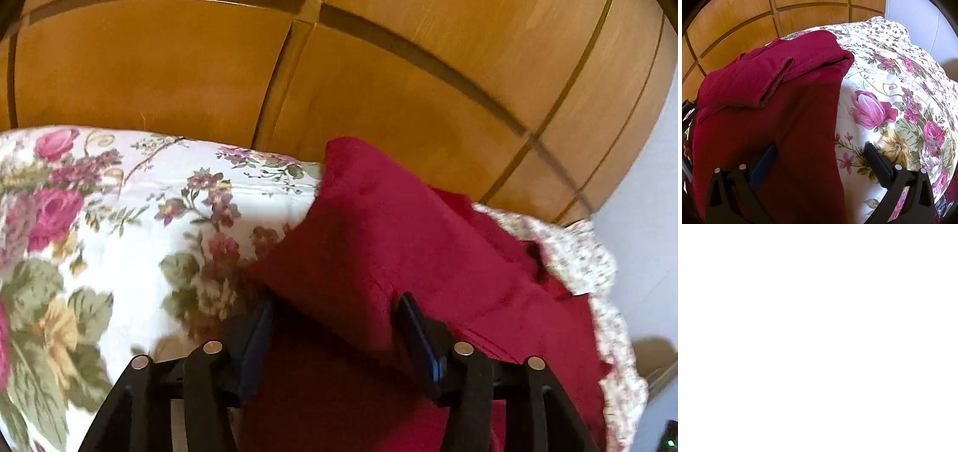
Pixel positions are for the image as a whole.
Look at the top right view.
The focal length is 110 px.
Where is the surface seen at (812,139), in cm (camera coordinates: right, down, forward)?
(-0.6, 2.2, 9.9)

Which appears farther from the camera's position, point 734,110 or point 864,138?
point 734,110

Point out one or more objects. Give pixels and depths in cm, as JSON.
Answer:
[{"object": "bedspread", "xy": [897, 89], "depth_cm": 13.5}, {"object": "folded sleeve", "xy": [779, 77], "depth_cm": 13.0}, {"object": "garment", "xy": [771, 107], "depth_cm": 12.1}]

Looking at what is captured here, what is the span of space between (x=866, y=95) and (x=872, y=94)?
0.036ft

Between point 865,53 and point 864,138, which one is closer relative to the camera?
point 864,138

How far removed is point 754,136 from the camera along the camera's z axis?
0.105 meters

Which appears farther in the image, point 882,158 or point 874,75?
point 874,75

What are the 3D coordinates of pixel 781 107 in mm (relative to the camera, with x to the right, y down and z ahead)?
(-45, -10, 121)

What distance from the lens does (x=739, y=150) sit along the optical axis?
0.096 metres

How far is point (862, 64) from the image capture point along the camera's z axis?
0.583 ft

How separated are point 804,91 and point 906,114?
14.4cm

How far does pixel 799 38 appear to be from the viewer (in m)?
0.171

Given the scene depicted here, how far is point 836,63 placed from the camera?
0.160m

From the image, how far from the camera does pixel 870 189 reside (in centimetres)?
7.2

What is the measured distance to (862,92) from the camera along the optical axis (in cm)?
13.7

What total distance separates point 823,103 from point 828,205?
0.107 metres

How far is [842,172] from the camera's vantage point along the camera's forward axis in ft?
0.281

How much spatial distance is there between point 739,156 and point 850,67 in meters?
0.218
